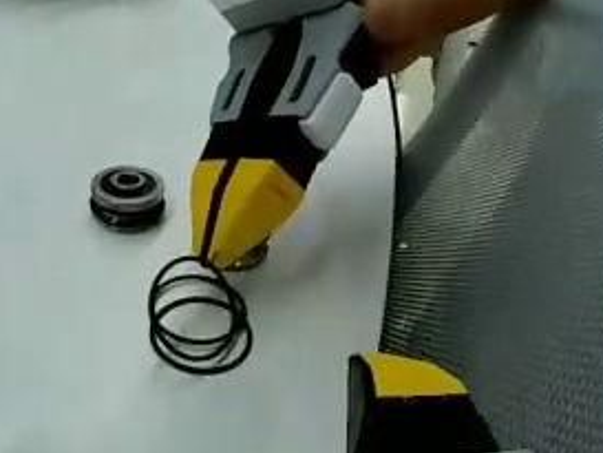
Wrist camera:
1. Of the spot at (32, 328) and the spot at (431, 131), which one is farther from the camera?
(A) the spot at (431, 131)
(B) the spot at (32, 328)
A
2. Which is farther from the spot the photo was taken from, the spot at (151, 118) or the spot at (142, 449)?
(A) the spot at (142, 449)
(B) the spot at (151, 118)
B
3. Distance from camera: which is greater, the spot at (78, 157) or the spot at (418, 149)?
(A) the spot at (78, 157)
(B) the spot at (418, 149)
B
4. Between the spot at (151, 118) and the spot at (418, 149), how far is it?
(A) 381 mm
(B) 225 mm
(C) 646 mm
B
